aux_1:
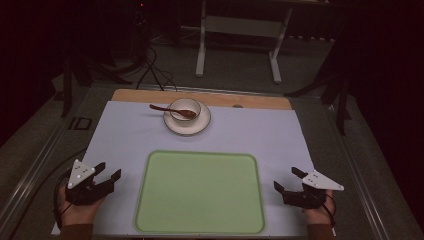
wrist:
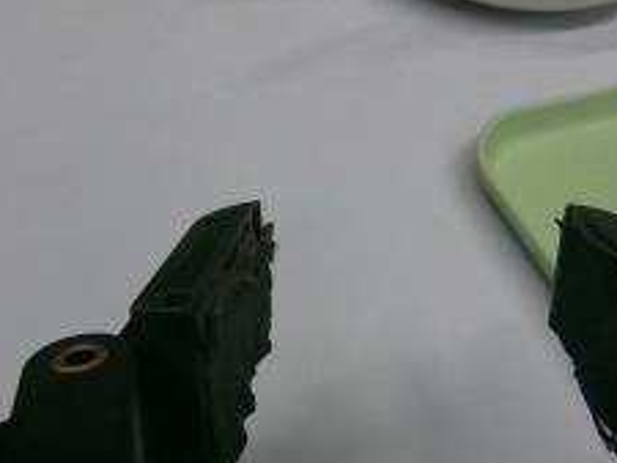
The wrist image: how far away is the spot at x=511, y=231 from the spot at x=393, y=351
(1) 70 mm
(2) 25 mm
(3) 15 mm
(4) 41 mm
(1) 70 mm

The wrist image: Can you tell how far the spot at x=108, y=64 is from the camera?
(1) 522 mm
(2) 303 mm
(2) 303 mm

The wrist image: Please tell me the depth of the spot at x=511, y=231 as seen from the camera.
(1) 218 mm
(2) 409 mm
(1) 218 mm

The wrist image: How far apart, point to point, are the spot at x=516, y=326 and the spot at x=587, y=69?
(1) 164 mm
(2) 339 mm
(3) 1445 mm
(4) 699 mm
(1) 164 mm

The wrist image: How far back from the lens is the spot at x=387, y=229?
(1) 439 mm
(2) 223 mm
(2) 223 mm

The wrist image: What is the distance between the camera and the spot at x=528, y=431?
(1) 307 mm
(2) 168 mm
(2) 168 mm

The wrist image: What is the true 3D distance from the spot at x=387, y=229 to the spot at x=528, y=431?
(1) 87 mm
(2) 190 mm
(1) 87 mm

